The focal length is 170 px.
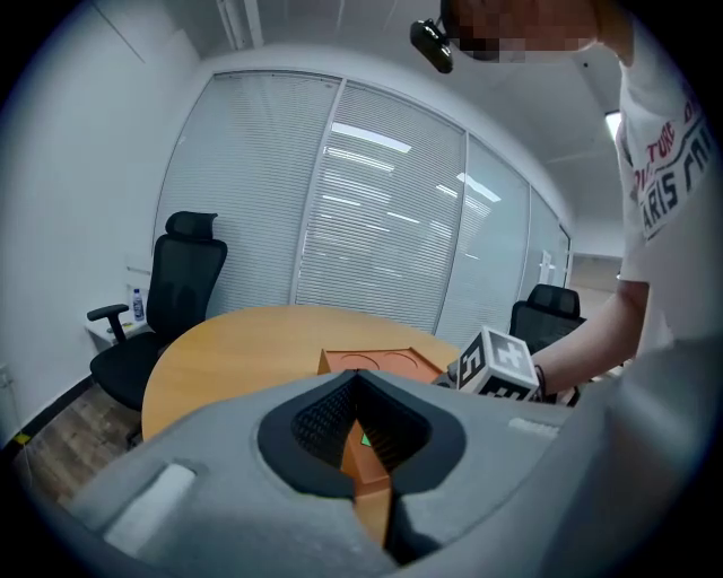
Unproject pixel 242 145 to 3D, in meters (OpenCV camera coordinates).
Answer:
(-0.759, -0.912, 0.768)

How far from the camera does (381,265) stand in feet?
3.637

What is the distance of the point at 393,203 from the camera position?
3.458 feet

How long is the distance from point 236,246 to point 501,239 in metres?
2.150

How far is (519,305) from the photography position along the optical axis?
0.923 meters

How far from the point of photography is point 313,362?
41.9cm

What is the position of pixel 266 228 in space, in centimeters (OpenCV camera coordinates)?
(-56.9, -35.0, 92.0)

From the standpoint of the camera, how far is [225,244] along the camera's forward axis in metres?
0.734

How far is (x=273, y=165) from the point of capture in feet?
2.799

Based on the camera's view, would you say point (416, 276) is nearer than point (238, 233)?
No

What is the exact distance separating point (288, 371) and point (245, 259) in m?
0.861

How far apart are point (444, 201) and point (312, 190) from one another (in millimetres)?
950

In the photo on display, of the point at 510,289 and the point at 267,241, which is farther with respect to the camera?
the point at 510,289

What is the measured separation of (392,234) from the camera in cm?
108.9

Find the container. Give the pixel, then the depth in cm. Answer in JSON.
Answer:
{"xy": [373, 361], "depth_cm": 35.8}

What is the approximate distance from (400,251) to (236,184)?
1146 millimetres

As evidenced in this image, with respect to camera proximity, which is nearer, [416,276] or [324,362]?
[324,362]

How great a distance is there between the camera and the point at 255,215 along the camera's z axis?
0.890m
